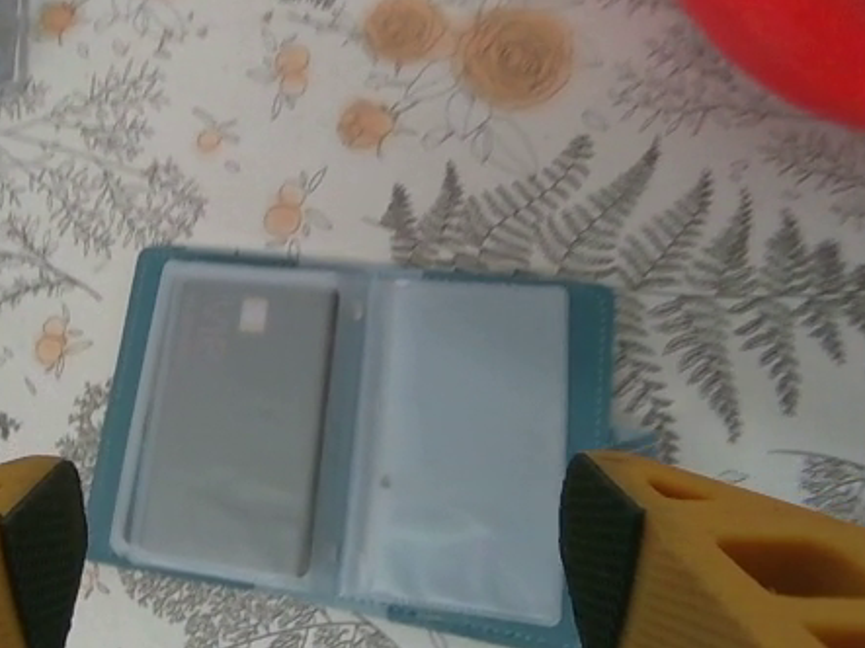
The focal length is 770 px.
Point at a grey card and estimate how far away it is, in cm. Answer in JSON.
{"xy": [235, 414], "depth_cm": 24.0}
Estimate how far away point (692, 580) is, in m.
0.064
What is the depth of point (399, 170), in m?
0.266
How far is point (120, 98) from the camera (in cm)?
29.7
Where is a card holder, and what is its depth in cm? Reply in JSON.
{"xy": [352, 438], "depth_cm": 23.6}
